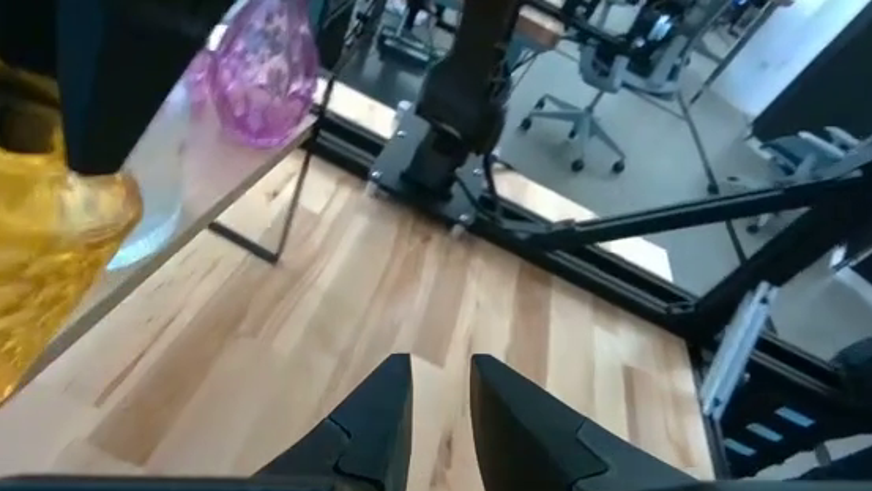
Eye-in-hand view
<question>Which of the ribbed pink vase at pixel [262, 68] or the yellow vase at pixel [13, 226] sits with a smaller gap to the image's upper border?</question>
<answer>the ribbed pink vase</answer>
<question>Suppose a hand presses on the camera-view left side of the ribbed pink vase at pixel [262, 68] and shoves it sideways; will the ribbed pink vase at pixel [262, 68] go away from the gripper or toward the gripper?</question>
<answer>toward the gripper</answer>
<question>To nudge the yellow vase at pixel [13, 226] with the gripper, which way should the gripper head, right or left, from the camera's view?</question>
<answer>left</answer>
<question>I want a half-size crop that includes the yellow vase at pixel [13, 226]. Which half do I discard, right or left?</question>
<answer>right</answer>
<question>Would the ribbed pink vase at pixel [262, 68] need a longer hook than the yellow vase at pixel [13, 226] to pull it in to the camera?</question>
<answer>yes</answer>
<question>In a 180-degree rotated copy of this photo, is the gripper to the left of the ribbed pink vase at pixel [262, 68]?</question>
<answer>yes</answer>
